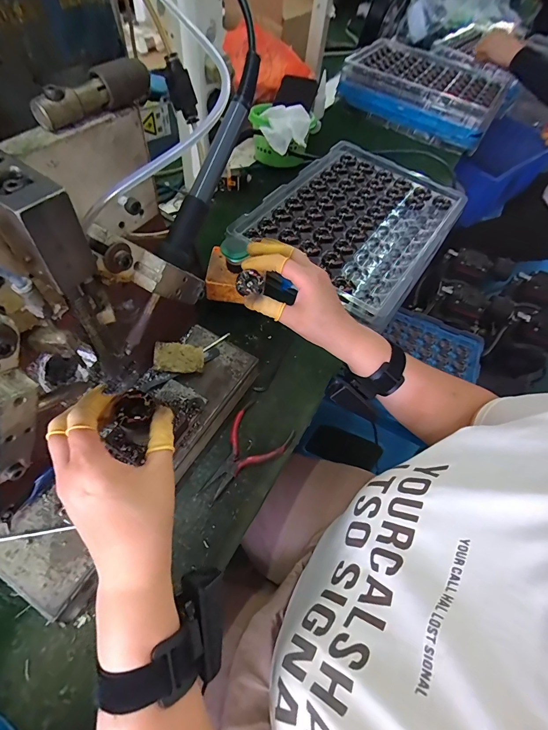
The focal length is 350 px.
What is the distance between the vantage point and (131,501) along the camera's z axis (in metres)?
0.239

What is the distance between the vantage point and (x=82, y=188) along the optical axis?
6.67 inches

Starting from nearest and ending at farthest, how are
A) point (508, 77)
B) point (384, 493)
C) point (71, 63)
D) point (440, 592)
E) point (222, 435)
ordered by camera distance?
point (71, 63)
point (440, 592)
point (384, 493)
point (222, 435)
point (508, 77)

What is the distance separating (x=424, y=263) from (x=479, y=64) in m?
0.841

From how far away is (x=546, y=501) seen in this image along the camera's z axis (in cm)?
21.6

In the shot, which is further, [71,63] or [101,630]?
[101,630]

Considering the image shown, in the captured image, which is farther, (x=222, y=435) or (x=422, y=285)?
(x=422, y=285)

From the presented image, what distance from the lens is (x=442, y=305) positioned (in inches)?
34.93

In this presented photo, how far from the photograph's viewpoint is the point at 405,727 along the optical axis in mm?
178

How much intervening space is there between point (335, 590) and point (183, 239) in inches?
11.41

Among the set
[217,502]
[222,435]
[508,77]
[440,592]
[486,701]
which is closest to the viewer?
[486,701]

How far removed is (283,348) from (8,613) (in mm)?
391

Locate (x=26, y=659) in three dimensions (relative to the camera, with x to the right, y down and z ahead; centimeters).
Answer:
(-21.0, 25.0, 29.7)

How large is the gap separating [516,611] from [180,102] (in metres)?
0.379

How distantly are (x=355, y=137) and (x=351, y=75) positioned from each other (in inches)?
5.26

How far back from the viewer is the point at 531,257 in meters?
1.206

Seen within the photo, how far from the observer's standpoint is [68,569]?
0.956ft

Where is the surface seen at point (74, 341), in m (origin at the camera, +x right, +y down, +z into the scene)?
(-0.107, -0.012, 0.188)

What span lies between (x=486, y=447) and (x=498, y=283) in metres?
0.874

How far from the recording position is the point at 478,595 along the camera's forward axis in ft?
0.683

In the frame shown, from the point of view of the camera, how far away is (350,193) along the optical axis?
24.57 inches

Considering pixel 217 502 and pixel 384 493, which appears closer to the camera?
pixel 384 493

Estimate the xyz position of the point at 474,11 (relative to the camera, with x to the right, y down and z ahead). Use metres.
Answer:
(0.858, -1.512, 1.501)
